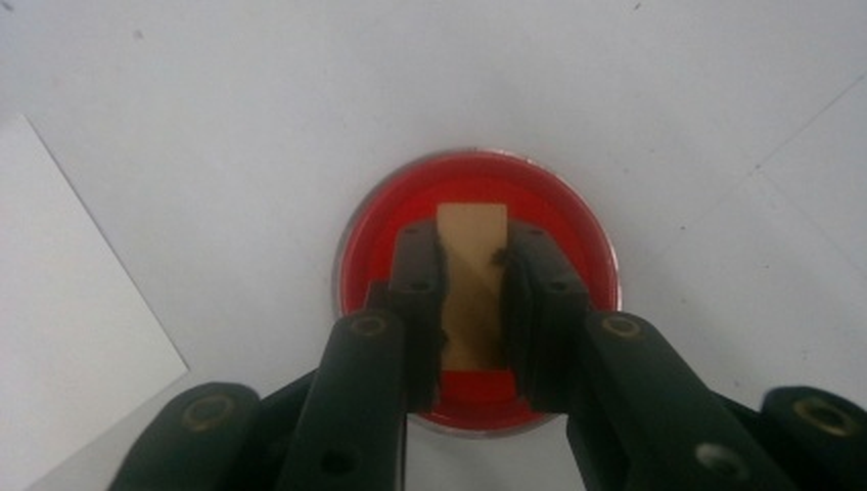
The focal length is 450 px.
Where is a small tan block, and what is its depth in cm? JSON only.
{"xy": [471, 279], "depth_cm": 9.7}
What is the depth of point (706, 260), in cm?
13.9
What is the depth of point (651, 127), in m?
0.147
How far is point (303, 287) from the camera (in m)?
0.134
